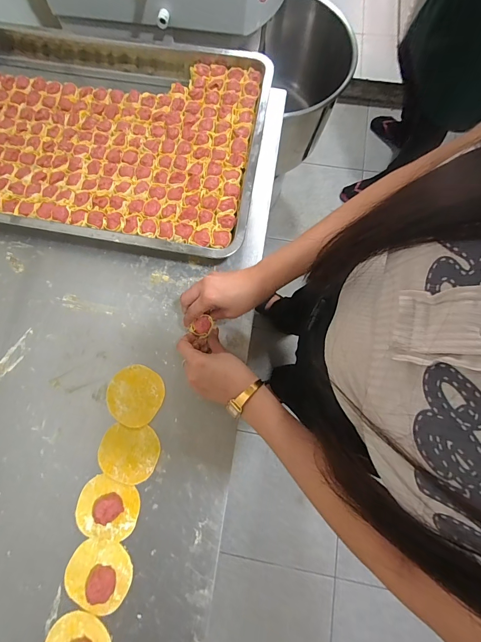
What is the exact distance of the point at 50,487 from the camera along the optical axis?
430 mm

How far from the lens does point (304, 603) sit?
1128 millimetres

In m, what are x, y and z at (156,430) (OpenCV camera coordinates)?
(-0.124, 0.150, 0.456)

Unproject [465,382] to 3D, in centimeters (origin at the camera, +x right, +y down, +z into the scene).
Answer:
(10.4, 2.7, 16.8)

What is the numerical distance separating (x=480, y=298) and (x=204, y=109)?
53.7cm

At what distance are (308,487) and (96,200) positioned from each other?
0.487 metres

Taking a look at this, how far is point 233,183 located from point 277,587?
4.069ft

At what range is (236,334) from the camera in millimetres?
493

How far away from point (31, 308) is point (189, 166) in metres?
0.339

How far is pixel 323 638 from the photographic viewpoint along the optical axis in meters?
1.120

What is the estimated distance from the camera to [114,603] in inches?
16.16

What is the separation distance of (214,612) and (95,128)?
4.515 ft

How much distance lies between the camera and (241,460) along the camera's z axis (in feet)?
3.867

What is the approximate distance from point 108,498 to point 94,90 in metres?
0.651

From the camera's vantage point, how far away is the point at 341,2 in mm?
1546

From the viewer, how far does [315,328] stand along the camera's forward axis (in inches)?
15.49

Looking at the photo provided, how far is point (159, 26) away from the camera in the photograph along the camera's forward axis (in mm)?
626

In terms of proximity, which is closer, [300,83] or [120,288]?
[120,288]

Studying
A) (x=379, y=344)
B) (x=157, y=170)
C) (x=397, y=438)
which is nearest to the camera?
(x=397, y=438)

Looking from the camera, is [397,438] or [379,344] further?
[379,344]

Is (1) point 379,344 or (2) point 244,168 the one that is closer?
(1) point 379,344

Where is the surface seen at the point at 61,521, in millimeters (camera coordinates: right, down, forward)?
(-245, 264, 427)

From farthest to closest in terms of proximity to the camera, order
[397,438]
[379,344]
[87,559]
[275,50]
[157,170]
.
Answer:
[275,50]
[157,170]
[87,559]
[379,344]
[397,438]
